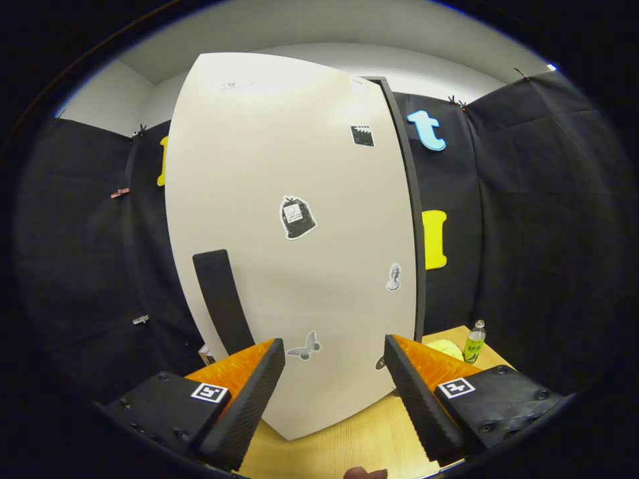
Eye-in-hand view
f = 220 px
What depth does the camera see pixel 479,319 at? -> about 91.3 cm
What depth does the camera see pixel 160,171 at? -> about 79.5 cm
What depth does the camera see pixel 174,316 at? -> about 77.7 cm
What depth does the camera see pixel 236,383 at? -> about 8.3 cm
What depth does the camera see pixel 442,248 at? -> about 92.8 cm
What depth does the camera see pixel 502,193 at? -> about 75.0 cm
